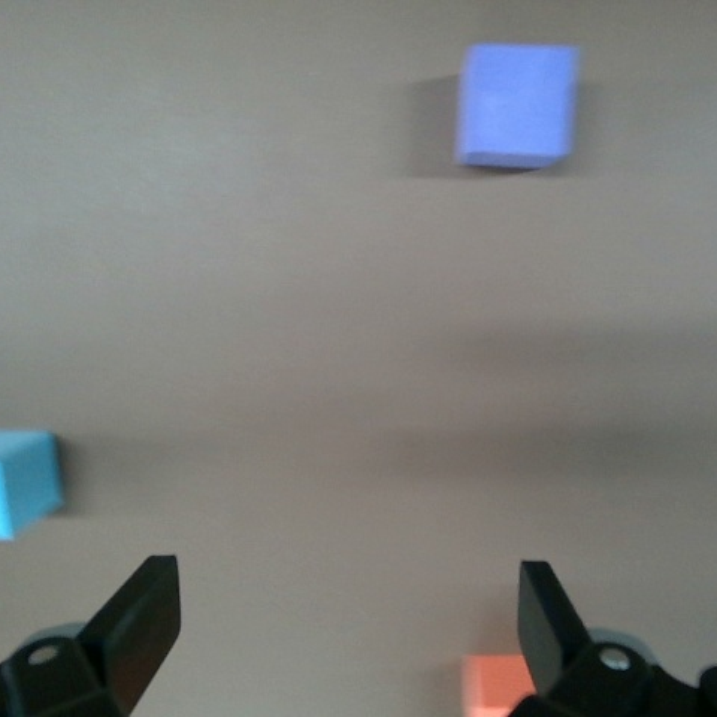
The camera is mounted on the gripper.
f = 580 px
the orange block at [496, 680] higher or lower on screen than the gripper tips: lower
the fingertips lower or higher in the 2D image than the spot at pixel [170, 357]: lower
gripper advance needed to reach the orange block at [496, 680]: 26.8 cm
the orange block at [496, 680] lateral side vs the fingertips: right
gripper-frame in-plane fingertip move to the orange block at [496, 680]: 9.7 cm to the right and 22.8 cm down
